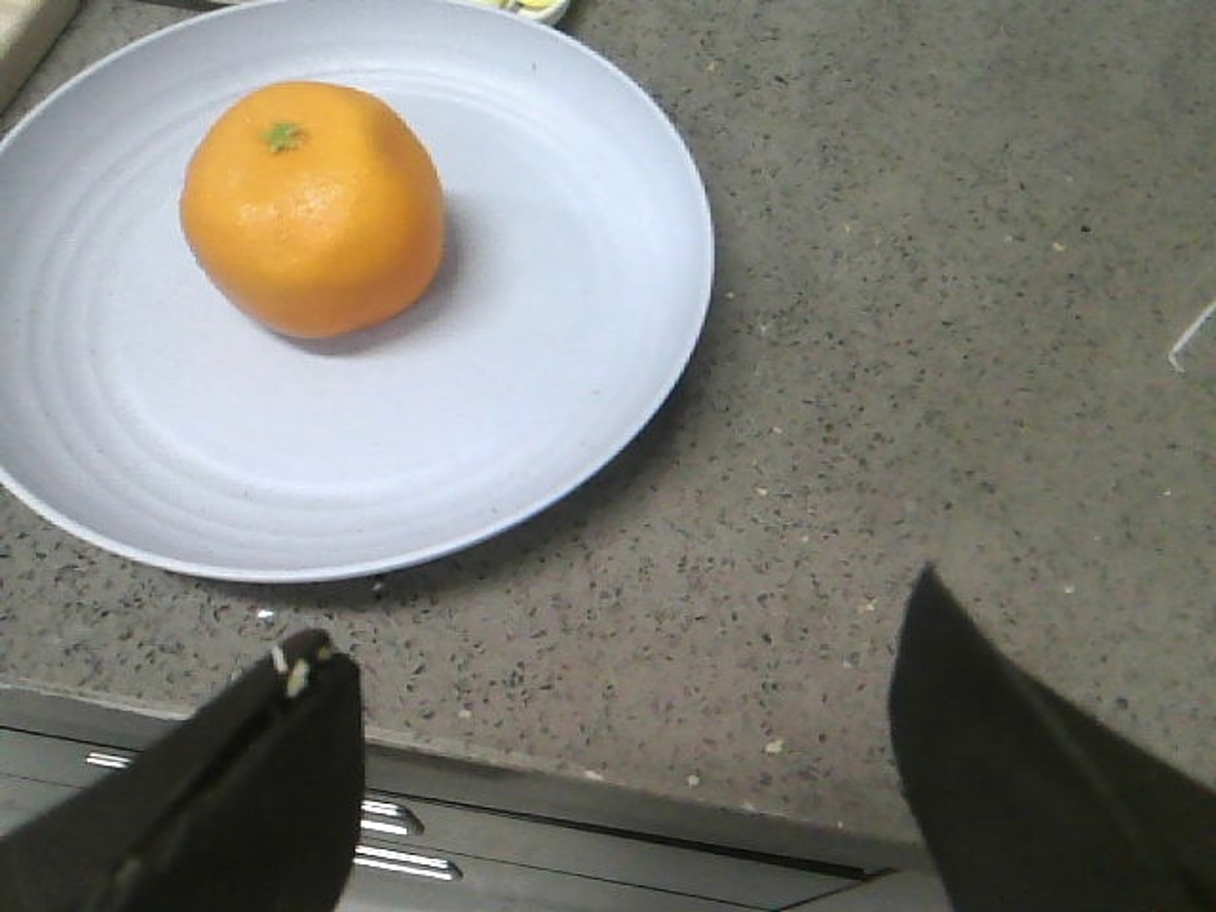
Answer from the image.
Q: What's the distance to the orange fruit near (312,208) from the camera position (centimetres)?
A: 25.1cm.
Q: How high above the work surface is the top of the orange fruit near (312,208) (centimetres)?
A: 6.1cm.
